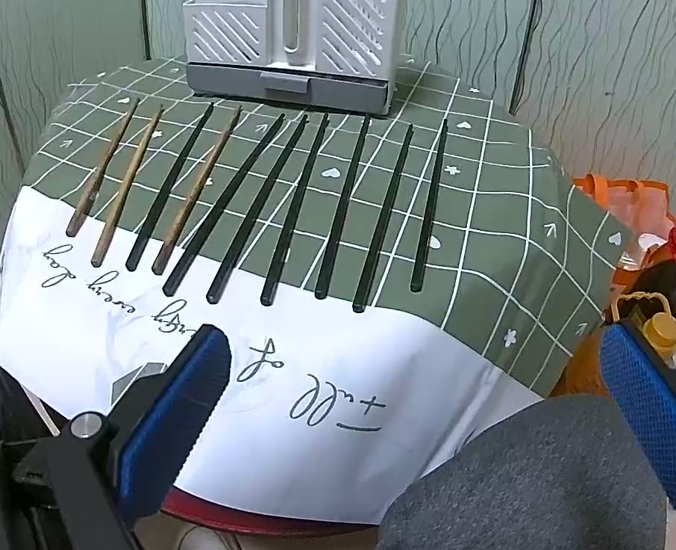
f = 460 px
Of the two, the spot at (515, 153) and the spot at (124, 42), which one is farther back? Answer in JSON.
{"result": "spot at (124, 42)"}

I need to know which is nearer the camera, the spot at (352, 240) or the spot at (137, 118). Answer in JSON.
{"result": "spot at (352, 240)"}

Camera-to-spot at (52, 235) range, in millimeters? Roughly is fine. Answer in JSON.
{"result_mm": 317}

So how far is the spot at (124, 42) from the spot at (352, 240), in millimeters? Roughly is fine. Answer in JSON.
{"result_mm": 967}

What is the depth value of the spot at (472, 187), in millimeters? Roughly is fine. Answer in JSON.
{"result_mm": 377}

